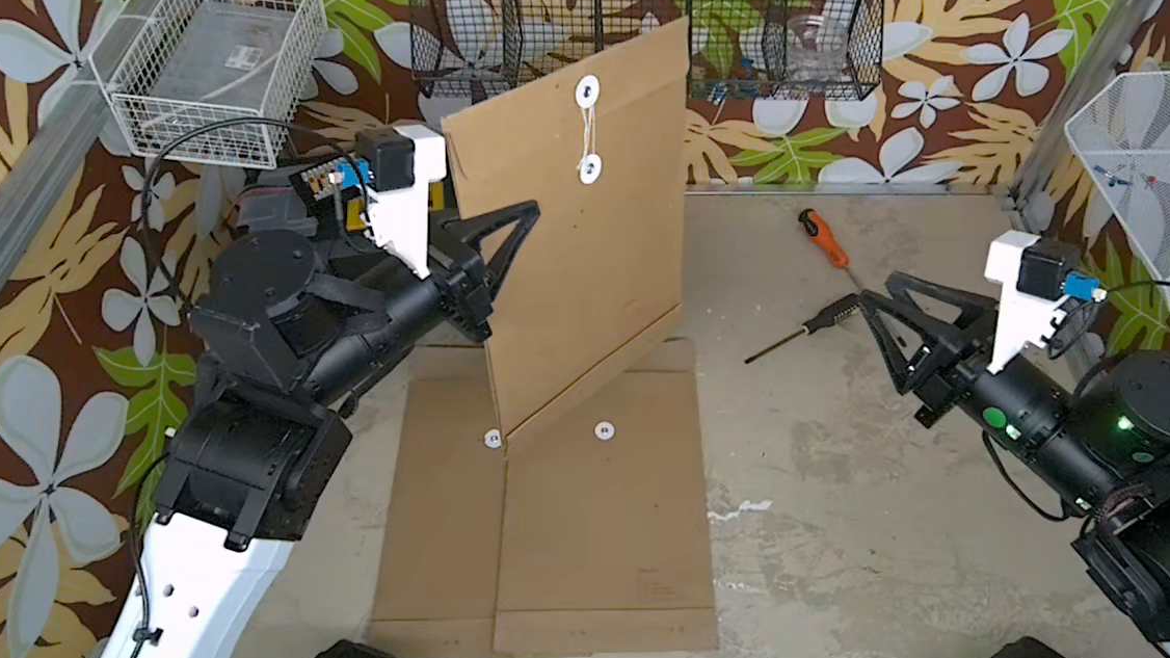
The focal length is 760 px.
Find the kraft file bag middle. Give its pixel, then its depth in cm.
(605, 532), 88.9 cm
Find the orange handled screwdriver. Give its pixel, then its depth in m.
(823, 238), 1.140 m
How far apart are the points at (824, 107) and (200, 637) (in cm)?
101.9
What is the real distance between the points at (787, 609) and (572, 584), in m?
0.239
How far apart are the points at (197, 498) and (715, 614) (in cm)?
59.0
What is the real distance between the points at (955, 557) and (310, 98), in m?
1.057
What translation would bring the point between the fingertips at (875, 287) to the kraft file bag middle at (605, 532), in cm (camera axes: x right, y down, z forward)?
-21.7, 29.5, 29.5
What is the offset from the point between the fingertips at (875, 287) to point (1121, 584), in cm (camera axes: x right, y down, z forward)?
10.4, 17.6, -13.3
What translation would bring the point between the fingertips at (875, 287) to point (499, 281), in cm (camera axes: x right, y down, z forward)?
-28.6, -0.6, -4.7
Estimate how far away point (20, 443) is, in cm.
68.1
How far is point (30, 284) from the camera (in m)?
0.696
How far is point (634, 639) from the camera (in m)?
0.814
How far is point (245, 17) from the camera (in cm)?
95.3
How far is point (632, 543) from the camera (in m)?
0.874
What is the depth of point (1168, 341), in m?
0.943
